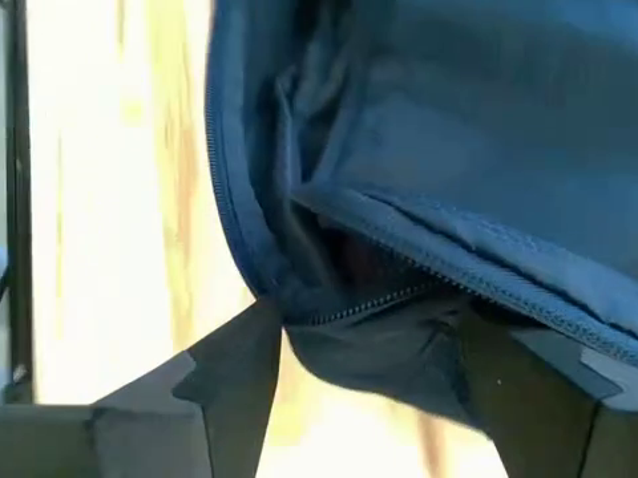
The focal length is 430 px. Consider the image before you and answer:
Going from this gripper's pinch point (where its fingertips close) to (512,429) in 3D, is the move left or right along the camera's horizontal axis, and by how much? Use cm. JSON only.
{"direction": "right", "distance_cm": 2.2}

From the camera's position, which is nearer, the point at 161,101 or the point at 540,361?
the point at 540,361

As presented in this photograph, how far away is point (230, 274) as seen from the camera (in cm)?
26.3

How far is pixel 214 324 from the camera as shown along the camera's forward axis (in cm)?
25.8

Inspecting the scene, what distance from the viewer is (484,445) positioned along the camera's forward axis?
0.21m

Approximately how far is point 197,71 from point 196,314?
0.541ft

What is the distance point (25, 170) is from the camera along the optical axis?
31.0 centimetres

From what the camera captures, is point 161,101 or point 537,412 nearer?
point 537,412

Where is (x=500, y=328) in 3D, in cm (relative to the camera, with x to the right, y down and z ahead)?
(3.6, 1.8, 8.4)

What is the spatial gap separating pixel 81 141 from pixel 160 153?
0.206 ft

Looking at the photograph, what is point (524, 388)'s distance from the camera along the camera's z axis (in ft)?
0.25

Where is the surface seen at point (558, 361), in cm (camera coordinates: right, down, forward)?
(3.9, 2.0, 6.8)

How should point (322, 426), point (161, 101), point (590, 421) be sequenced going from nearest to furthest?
point (590, 421), point (322, 426), point (161, 101)

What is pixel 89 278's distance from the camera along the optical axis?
0.28m

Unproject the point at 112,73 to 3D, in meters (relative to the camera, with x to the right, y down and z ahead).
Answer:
(-0.148, -0.119, 0.313)

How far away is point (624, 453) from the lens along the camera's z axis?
0.175 feet

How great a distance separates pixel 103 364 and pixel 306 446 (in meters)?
0.14

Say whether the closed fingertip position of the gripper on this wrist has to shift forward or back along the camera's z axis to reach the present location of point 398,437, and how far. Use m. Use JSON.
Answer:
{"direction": "forward", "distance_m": 0.116}

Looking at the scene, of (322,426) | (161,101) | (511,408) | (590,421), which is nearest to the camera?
(590,421)

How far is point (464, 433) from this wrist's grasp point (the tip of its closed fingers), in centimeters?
14.9

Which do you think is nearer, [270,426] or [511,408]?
[511,408]

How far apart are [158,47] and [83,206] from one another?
0.408 feet

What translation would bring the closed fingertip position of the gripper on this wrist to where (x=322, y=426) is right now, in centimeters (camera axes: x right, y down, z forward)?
(-1.2, 8.3, 12.5)

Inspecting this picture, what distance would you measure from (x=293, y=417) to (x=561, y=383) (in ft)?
0.65

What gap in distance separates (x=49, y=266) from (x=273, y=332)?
0.26 metres

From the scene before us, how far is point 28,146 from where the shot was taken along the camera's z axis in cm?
31.4

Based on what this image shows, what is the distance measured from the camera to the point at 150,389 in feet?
0.20
